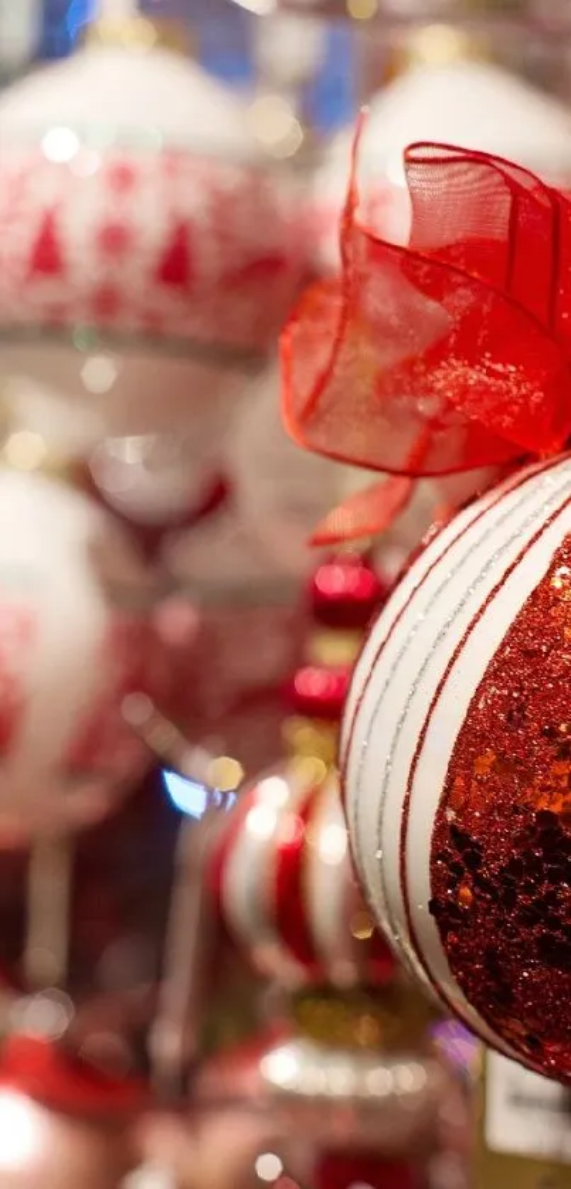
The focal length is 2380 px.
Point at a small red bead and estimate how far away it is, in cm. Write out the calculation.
Pixel: (346, 591)
Opposite edges: (329, 627), (364, 557)
Size in the image = √((364 - 329)² + (627 - 557)²) = 78 px
Real size ≈ 2.3 cm
Distance from the camera = focal length · real size / size in the image = 2380 · 2.3 / 78 = 70.2 cm
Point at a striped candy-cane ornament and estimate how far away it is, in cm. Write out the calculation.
Pixel: (296, 883)
Opposite edges: (265, 778), (325, 982)
Size in the image = √((325 - 265)² + (982 - 778)²) = 213 px
Real size ≈ 6.3 cm
Distance from the camera = focal length · real size / size in the image = 2380 · 6.3 / 213 = 70.4 cm
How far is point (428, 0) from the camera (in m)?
0.736
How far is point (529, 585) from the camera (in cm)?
51.2
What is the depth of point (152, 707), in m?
0.809
